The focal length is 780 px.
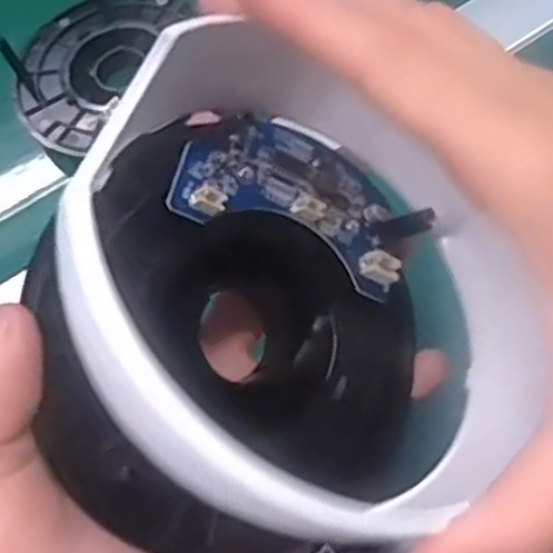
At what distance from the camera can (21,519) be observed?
0.528 feet

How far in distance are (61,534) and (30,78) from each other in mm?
283

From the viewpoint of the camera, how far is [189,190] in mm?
184

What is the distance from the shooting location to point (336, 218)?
8.03 inches

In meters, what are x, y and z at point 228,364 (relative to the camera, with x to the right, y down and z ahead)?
(-0.013, 0.023, 0.217)

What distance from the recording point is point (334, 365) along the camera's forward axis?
0.206m

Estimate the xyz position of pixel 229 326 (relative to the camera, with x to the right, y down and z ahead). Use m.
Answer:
(-0.013, 0.014, 0.221)

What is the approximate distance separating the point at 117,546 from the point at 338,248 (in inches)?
3.39

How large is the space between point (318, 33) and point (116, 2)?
11.72 inches

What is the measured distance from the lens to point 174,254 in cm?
19.1

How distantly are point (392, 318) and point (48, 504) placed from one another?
100mm

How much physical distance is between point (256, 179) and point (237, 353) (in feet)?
0.171

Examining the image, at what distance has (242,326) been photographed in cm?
22.2

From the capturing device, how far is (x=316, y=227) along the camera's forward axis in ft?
0.660

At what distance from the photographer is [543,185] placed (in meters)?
0.137

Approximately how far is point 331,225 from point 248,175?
0.026 metres

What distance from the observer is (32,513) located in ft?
0.535

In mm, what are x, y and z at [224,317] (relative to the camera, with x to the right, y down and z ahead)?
(-14, 11, 222)
